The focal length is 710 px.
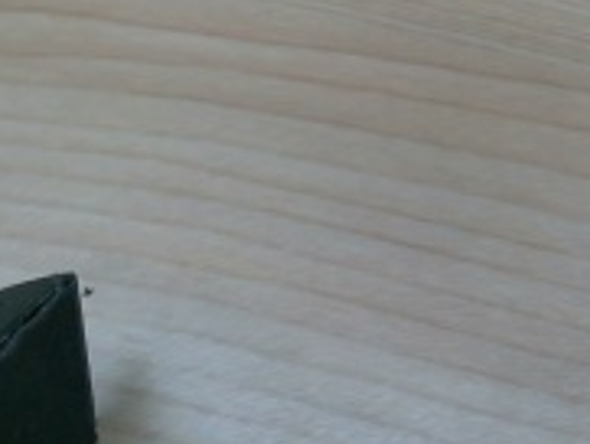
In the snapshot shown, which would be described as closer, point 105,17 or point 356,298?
point 356,298

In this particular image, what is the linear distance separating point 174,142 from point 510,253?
0.187ft

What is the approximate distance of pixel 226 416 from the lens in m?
0.10

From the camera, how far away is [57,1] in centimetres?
13.9

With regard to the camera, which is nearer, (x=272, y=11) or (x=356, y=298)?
(x=356, y=298)

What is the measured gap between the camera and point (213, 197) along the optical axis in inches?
4.49

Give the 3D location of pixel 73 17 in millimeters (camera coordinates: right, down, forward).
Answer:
(-40, -37, 136)

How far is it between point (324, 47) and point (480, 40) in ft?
0.09

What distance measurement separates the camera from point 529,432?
0.298 feet

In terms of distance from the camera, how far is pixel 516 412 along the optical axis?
0.09m

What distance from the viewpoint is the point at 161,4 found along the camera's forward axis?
136mm

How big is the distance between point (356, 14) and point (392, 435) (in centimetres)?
7.6

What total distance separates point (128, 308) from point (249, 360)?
0.02m

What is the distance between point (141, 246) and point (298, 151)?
0.03 metres

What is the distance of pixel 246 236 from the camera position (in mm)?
110

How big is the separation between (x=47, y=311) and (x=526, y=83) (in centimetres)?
8.5

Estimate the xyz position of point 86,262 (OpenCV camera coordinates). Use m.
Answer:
(-0.031, 0.006, 0.110)

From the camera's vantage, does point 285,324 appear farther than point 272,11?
No

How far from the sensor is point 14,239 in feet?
0.37

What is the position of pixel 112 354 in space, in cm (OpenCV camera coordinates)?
(-2.5, 1.9, 10.3)

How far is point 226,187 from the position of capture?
0.12 meters
